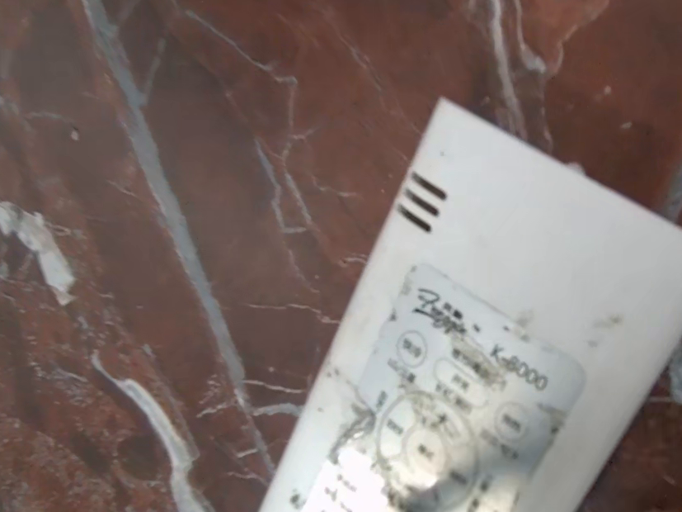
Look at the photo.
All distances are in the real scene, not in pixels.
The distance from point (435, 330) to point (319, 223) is 0.05m.
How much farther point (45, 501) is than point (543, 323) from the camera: 0.11m.
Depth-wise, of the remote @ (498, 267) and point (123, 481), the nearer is the remote @ (498, 267).
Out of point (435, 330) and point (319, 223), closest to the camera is point (435, 330).
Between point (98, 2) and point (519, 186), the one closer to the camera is point (519, 186).
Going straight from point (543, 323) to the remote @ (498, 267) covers 0.01m.
